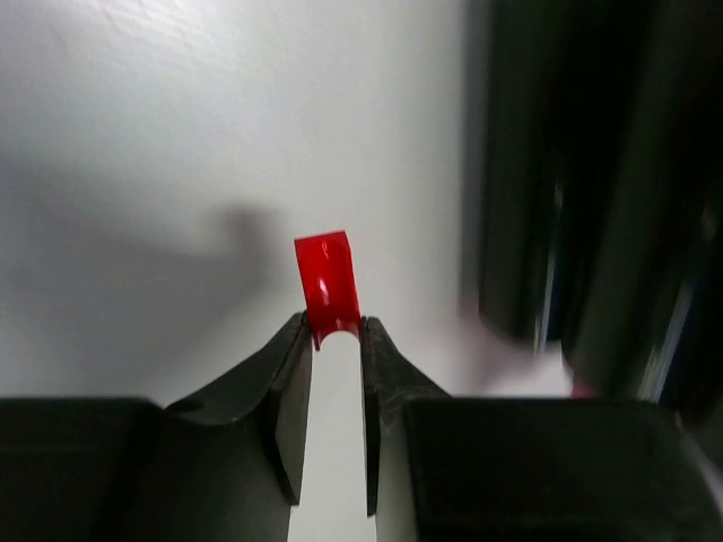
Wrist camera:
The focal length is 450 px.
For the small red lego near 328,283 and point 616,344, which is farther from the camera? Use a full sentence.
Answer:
Comparing how far the small red lego near 328,283 and point 616,344 are from the camera, the farther is point 616,344.
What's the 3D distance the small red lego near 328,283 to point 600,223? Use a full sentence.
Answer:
Going straight from the small red lego near 328,283 to point 600,223 covers 11.6 cm.
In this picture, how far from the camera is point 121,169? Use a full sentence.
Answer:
As far as I can tell, point 121,169 is 13.8 cm from the camera.
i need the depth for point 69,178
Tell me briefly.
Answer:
The camera sees point 69,178 at a depth of 13.1 cm.
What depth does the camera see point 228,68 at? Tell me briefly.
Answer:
Along the camera's viewing axis, point 228,68 is 14.3 cm out.
